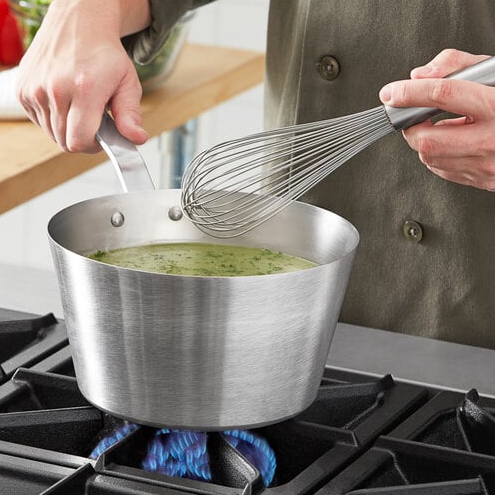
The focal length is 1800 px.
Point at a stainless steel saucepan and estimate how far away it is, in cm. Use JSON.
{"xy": [195, 316], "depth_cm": 103.9}
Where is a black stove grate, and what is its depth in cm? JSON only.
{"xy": [78, 431], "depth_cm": 114.8}
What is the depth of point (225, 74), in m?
2.42
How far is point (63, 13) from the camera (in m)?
1.41
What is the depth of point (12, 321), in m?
1.27
